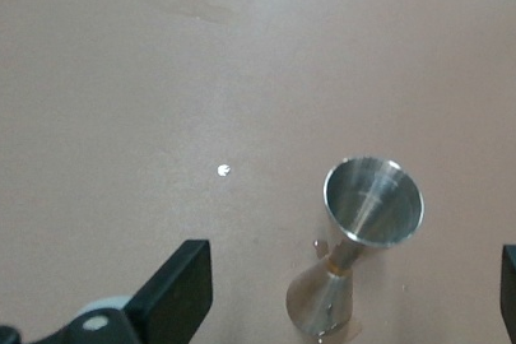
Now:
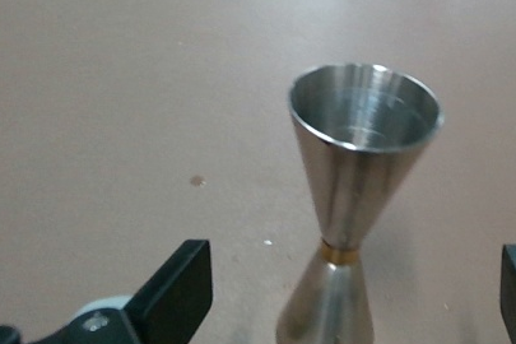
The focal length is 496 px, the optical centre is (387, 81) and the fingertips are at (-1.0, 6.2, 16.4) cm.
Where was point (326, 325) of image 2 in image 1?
[322, 304]
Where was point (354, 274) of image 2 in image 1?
[347, 278]
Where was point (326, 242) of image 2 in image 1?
[329, 258]
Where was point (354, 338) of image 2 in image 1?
[341, 311]
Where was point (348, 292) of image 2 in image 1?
[341, 288]
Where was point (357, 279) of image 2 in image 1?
[348, 280]
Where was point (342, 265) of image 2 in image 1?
[340, 276]
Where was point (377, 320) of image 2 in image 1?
[356, 294]
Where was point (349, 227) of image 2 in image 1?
[351, 263]
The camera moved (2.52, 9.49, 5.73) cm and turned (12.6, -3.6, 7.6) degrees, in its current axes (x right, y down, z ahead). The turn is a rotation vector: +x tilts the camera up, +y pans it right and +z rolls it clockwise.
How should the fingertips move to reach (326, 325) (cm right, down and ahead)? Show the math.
In image 1: (322, 304)
Lens distortion: small
Corrected for the turn = (322, 304) rotated by (-12.6, 3.6, -7.6) degrees = (389, 456)
Shift in y = 456 − 325 = 131 px
Pixels from centre = 456 − 81 = 375 px
Depth = (focal length × move down − pixels from centre × move ahead) ÷ shift = (496 × 9.49 − 375 × 5.73) ÷ 131 = (4707.04 − 2148.75) ÷ 131 = 2558.29 ÷ 131 = 19.5 cm
Right of the camera = (x − centre x) × depth ÷ focal length = (326 − 387) × 19.5 ÷ 496 = -2.4 cm
Down from the camera = (y − centre y) × depth ÷ focal length = (325 − 81) × 19.5 ÷ 496 = 9.6 cm
Offset = (right, down, depth) − fingertips = (-2.4, 9.6, 19.5) − (-1.0, 6.2, 16.4) = (-1.4, 3.4, 3.1) cm
Between the fingers? no
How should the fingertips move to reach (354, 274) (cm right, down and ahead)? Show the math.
In image 1: (347, 278)
Lens distortion: small
Corrected for the turn = (347, 278) rotated by (-12.6, 3.6, -7.6) degrees = (413, 420)
Shift in y = 420 − 274 = 146 px
Pixels from centre = 420 − 81 = 339 px
Depth = (focal length × move down − pixels from centre × move ahead) ÷ shift = (496 × 9.49 − 339 × 5.73) ÷ 146 = (4707.04 − 1942.47) ÷ 146 = 2764.57 ÷ 146 = 18.9 cm
Right of the camera = (x − centre x) × depth ÷ focal length = (354 − 387) × 18.9 ÷ 496 = -1.3 cm
Down from the camera = (y − centre y) × depth ÷ focal length = (274 − 81) × 18.9 ÷ 496 = 7.4 cm
Offset = (right, down, depth) − fingertips = (-1.3, 7.4, 18.9) − (-1.0, 6.2, 16.4) = (-0.3, 1.2, 2.5) cm
Between the fingers? no
